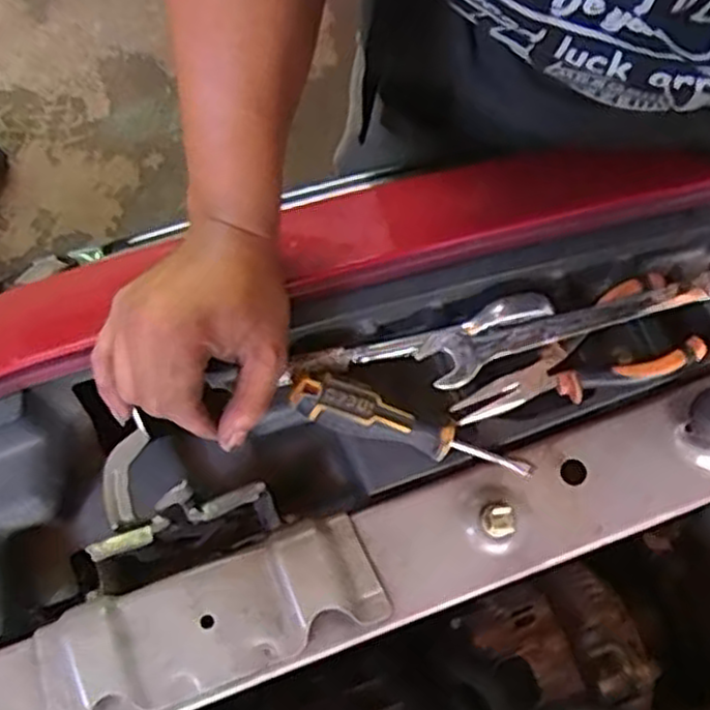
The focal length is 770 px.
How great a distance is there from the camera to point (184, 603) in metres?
0.436

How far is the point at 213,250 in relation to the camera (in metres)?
0.421

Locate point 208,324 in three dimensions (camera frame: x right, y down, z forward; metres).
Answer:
(-0.075, -0.016, 0.395)

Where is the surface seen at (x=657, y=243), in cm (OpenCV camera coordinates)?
(19.0, -7.0, 48.8)

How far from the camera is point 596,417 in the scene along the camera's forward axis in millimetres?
469

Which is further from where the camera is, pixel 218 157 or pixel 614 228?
pixel 614 228

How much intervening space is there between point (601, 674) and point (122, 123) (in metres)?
1.184

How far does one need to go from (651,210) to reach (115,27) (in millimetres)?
1225

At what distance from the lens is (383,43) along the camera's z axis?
528mm

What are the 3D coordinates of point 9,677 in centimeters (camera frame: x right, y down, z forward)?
(-19.2, 17.9, 42.3)

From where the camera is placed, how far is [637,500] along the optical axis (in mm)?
459

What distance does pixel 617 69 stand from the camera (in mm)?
375

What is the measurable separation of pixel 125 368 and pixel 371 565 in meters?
0.178

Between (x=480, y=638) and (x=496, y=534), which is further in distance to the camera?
(x=480, y=638)

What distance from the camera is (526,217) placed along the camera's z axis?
1.587 ft

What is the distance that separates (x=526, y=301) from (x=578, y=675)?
0.281 m

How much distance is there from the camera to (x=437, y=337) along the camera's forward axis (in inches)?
18.29

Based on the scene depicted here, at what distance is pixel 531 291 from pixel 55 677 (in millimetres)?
357

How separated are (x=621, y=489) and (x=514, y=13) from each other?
0.889 feet

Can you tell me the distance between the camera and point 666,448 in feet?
1.527

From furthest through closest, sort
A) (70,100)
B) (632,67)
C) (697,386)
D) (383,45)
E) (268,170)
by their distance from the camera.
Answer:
1. (70,100)
2. (383,45)
3. (697,386)
4. (268,170)
5. (632,67)

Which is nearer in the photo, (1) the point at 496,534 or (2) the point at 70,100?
(1) the point at 496,534

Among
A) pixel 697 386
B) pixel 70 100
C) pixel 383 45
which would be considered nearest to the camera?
pixel 697 386
